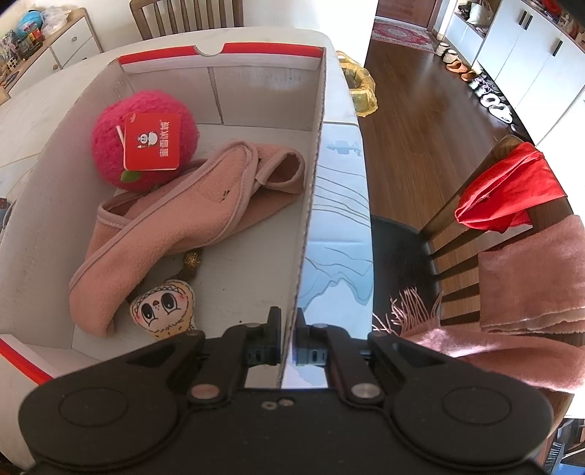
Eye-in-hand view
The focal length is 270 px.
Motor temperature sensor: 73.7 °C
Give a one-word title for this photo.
Box
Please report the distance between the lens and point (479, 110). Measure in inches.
roughly 55.5 in
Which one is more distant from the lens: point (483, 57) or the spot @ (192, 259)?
point (483, 57)
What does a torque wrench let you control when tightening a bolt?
How much torque is applied
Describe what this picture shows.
A black gripper reaches over an open box with red edges on a table, with a fluffy pink and red ball, a dusty pink cloth item and a small round object with a cartoon face inside, while a chair and a row of shoes are visible beyond.
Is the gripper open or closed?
The gripper looks closed, with its two black fingers together.
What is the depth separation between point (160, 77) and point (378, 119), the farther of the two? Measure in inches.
roughly 41.8 in
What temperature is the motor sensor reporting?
The motor sensor reports 73.7 °C.
